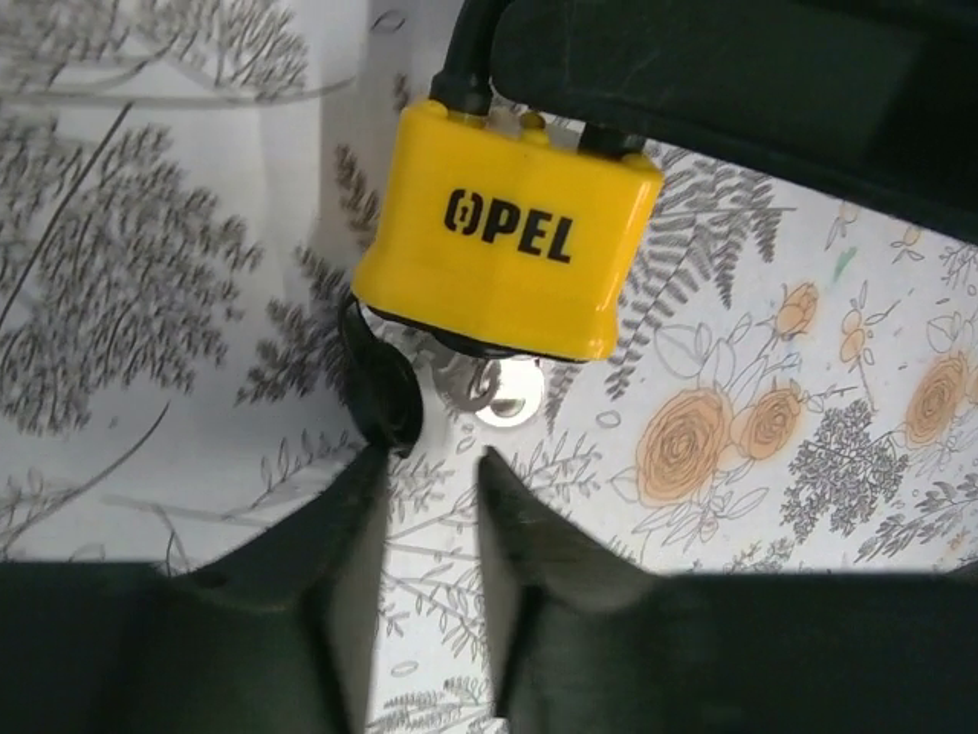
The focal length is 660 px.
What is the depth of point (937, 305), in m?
0.25
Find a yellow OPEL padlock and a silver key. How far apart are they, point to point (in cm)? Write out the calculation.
Yellow OPEL padlock: at (506, 253), depth ≈ 10.8 cm
Silver key: at (506, 390), depth ≈ 16.2 cm
Gap in the image plane ≈ 2.5 cm
Depth gap = 16.2 - 10.8 = 5.4 cm
Straight-line distance = √(gap in the image plane² + depth gap²) = √(2.5² + 5.4²) = 6.0 cm
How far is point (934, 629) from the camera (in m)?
0.03
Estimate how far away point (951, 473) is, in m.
0.30
